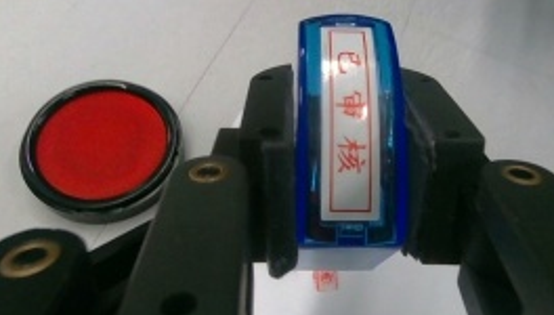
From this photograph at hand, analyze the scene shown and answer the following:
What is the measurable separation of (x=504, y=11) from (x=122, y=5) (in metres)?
0.24

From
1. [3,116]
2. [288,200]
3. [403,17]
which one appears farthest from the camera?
[403,17]

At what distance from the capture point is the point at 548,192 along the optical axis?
0.07 metres

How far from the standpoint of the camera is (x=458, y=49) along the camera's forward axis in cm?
27.0

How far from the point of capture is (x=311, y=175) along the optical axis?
8.2 centimetres

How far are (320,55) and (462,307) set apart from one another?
0.522 feet

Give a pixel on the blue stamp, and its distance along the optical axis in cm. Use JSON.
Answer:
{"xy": [349, 135], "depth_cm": 7.9}

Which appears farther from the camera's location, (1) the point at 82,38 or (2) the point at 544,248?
(1) the point at 82,38

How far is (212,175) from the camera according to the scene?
80mm

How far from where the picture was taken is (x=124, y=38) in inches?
10.03

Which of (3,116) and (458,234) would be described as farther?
(3,116)

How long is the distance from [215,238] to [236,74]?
193 mm

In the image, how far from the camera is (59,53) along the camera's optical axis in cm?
24.7

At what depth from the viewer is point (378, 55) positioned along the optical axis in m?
0.08

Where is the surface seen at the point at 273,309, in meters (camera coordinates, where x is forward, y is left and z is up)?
(0.190, 0.001, -0.063)

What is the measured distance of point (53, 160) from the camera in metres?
0.20

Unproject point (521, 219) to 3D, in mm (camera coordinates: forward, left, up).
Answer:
(65, -36, -9)

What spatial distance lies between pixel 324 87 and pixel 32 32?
22.7cm
